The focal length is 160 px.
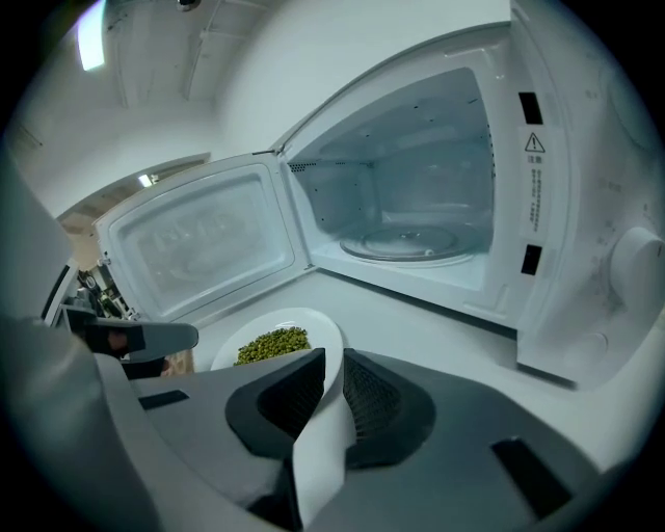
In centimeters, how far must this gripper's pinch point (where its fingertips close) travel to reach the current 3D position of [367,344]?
6.2

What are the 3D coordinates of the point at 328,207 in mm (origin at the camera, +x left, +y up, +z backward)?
(10, 138, -339)

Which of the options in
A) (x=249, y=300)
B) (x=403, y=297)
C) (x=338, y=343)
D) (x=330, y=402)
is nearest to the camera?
(x=330, y=402)

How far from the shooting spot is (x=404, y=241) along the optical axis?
0.248 meters

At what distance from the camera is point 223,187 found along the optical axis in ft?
0.670

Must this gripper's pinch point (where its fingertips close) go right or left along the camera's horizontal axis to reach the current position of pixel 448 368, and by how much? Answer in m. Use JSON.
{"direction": "right", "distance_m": 0.100}

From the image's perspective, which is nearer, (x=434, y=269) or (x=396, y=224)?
(x=434, y=269)

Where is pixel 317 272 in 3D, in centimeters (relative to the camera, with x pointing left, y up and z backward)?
(3.3, -0.8, -32.5)

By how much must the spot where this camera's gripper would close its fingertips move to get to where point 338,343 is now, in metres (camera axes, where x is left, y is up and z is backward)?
(-0.012, -0.020, -0.039)

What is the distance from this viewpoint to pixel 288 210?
0.879ft

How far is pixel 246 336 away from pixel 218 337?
0.225ft

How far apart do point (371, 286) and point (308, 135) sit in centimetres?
23.6

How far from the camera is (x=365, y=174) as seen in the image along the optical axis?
0.369m

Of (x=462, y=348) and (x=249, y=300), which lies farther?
(x=249, y=300)

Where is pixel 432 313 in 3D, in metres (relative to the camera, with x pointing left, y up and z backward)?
(-0.113, -0.051, -0.159)

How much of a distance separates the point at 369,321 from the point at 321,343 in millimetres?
60

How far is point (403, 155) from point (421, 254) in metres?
0.275

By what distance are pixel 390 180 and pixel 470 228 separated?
0.739 ft

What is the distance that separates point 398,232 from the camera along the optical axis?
302mm

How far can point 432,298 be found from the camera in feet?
0.474

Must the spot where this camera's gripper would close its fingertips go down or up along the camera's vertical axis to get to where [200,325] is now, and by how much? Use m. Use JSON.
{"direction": "down", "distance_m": 0.048}

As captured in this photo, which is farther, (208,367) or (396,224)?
(396,224)

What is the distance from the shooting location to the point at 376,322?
17.1 centimetres

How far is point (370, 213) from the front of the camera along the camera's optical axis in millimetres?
412

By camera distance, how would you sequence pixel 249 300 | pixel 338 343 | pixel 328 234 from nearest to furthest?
pixel 338 343 → pixel 249 300 → pixel 328 234

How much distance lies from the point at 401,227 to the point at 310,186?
0.216m

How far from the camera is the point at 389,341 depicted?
0.144 m
